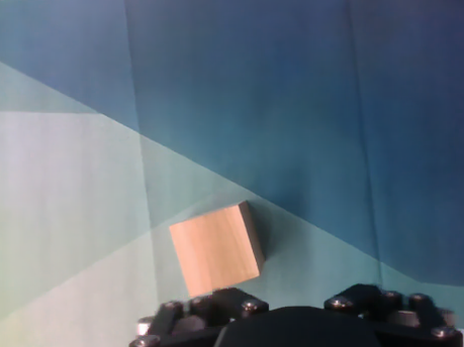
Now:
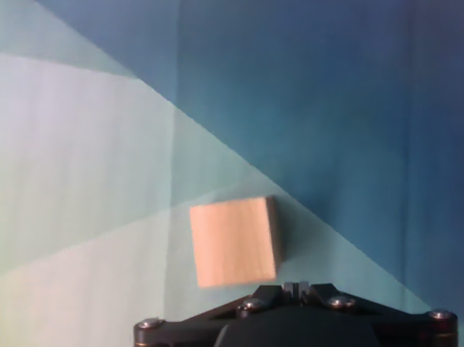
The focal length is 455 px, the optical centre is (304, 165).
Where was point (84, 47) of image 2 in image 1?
[42, 93]
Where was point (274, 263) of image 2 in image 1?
[257, 263]
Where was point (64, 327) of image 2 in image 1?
out of view
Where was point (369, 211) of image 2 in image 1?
[336, 199]
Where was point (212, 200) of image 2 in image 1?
[190, 215]
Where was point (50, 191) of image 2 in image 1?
[34, 233]
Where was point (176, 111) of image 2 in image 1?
[141, 137]
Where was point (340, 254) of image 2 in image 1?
[316, 243]
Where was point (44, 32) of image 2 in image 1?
[2, 84]
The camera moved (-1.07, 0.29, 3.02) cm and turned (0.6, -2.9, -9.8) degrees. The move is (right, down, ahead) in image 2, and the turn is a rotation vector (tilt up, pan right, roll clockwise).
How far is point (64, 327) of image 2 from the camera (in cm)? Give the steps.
In image 1: out of view, so can't triangulate
Depth by eye ≈ 39.6 cm
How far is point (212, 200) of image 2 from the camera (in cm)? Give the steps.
In image 1: (190, 215)
Lens distortion: small
Corrected for the turn = (190, 215) rotated by (-0.6, 2.9, 9.8) degrees = (207, 201)
Parallax in x = 207 - 212 = -5 px, too small to triangulate
Depth by eye ≈ 39.5 cm
